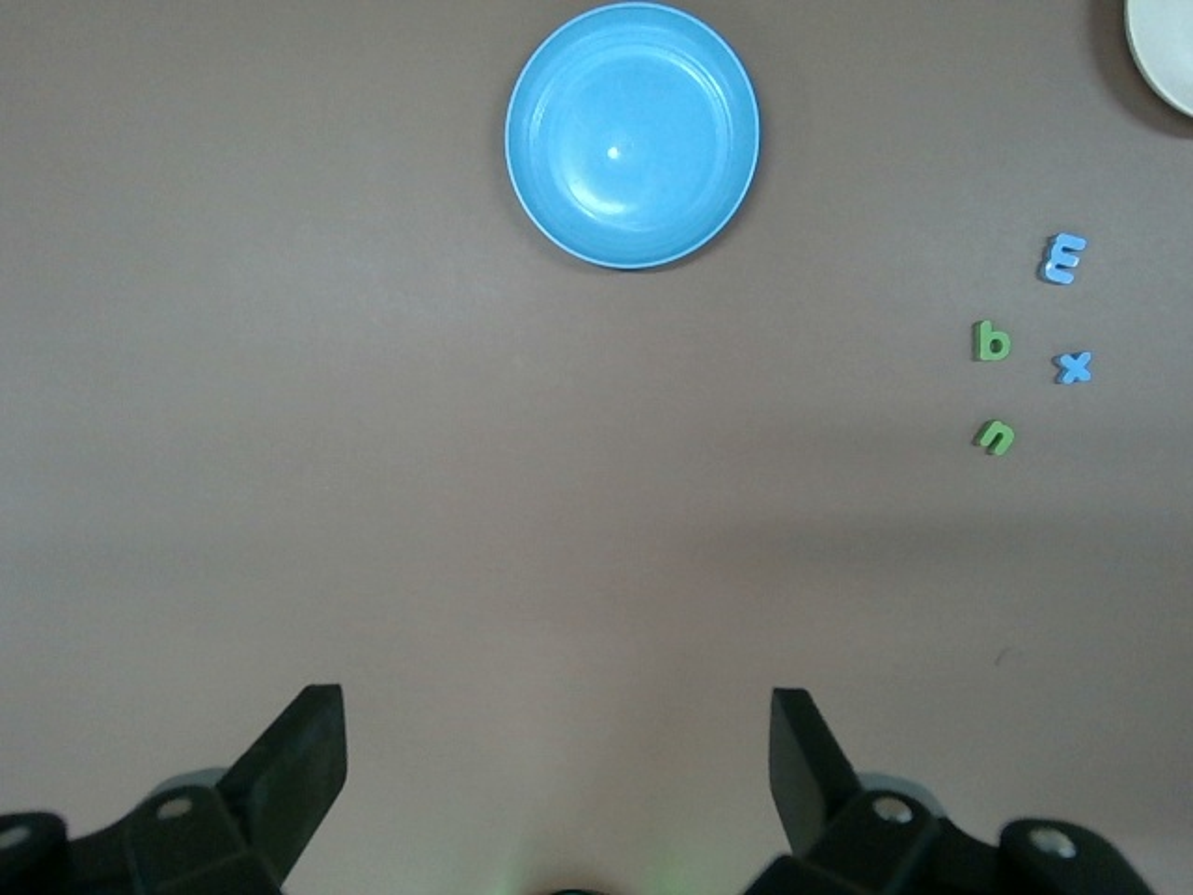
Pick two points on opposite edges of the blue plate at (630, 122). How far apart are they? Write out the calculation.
Real size ≈ 19.8 cm
Edge pixels: (539, 228), (724, 43)
Size in pixels = √((724 − 539)² + (228 − 43)²) = 262 px
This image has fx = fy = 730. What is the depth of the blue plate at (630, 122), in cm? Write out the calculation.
Distance = focal length × real size / size in pixels = 730 × 19.8 / 262 = 55.2 cm
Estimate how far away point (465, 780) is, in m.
0.69
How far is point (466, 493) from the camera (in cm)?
64.1
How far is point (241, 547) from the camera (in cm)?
66.1
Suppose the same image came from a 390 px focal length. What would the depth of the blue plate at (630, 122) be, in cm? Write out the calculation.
Distance = focal length × real size / size in pixels = 390 × 19.8 / 262 = 29.5 cm
